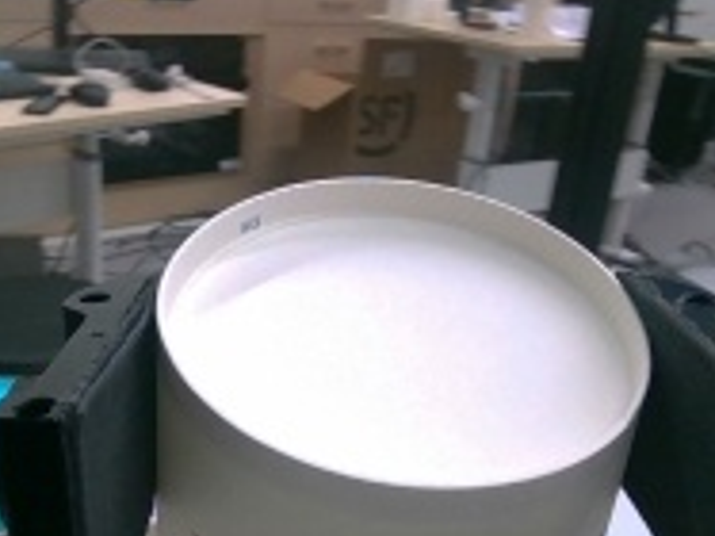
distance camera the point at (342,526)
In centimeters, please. approximately 8 cm
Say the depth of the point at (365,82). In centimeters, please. approximately 253 cm
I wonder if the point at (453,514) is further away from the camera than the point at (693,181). no
